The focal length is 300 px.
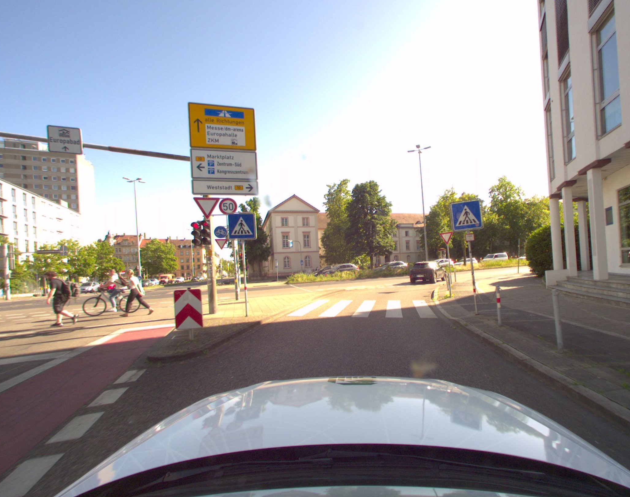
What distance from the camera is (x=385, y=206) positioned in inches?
2087

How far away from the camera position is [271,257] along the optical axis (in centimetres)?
6256

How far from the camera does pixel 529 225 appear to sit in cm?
5831

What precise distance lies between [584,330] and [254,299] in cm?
1308

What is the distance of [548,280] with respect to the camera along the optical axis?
35.3ft

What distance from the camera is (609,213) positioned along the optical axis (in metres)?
10.1

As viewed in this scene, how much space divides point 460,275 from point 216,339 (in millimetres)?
26203

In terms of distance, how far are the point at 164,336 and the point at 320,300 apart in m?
6.50

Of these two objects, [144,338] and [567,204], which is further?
[567,204]

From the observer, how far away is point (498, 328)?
18.4 feet

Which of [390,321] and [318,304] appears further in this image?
[318,304]

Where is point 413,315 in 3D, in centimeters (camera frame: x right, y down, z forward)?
(296, 197, 848)

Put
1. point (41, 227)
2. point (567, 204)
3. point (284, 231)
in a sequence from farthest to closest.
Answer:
point (41, 227), point (284, 231), point (567, 204)

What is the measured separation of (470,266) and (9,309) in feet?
129

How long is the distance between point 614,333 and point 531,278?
45.8 ft

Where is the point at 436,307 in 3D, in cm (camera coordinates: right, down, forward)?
(431, 205, 994)

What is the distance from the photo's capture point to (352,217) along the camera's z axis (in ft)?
182

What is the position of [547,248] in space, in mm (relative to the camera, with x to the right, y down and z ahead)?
(12806, -47, 14913)

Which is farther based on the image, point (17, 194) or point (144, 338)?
point (17, 194)

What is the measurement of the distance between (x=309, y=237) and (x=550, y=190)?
4789 cm

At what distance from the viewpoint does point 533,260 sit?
1601 centimetres

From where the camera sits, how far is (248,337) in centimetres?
645

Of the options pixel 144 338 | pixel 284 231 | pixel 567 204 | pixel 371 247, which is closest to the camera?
pixel 144 338
